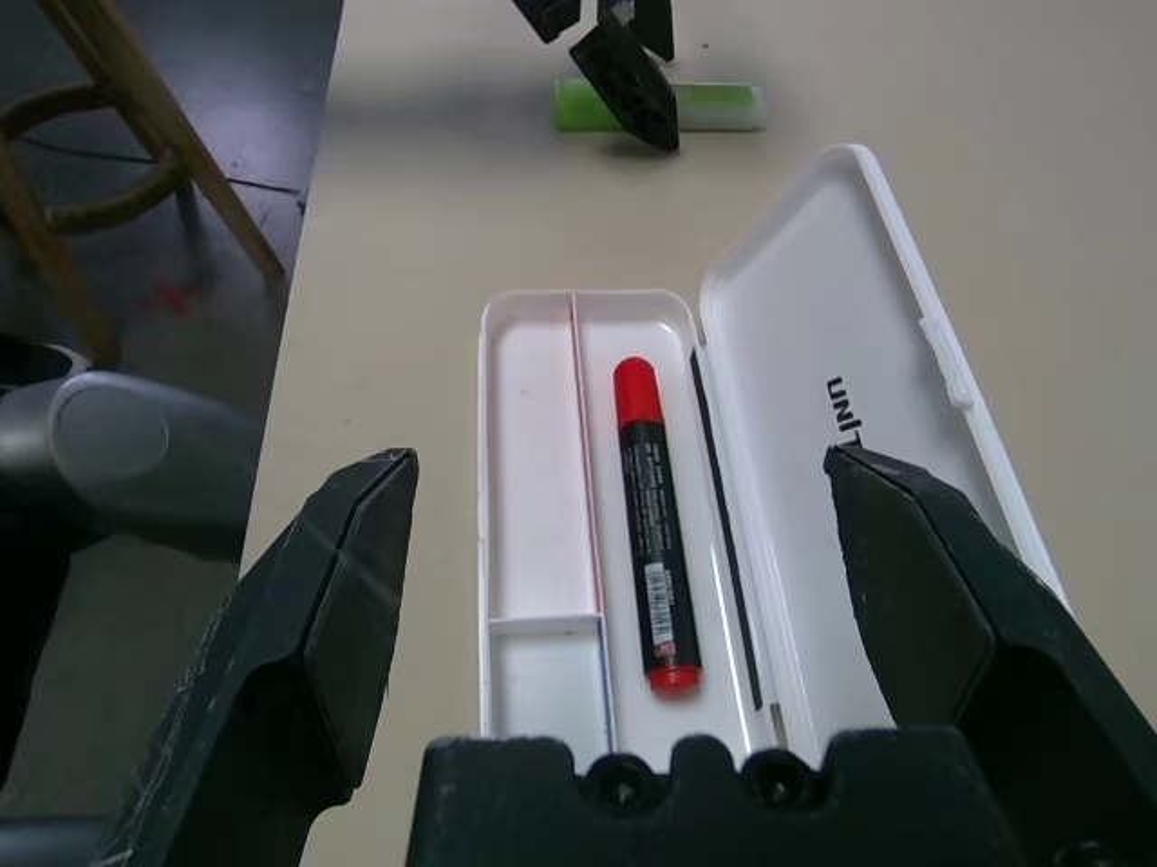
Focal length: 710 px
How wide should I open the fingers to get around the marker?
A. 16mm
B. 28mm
A
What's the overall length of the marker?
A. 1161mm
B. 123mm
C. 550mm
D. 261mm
B
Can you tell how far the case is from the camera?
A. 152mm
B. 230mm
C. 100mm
B
